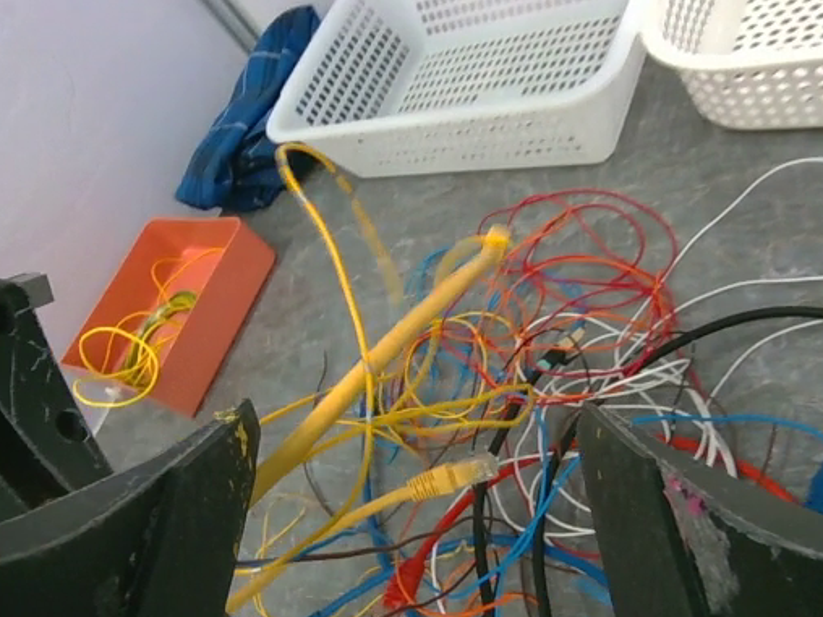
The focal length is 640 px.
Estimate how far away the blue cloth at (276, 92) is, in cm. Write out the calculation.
Real size ≈ 23.8 cm
Opposite edges: (220, 206), (316, 15)
Size in pixels = sqrt((316 - 220)^2 + (206 - 15)^2) = 214 px
Depth = focal length * real size / size in pixels = 640 * 23.8 / 214 = 71.2 cm
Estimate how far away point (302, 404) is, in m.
0.546
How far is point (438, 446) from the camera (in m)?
0.454
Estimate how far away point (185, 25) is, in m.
0.805
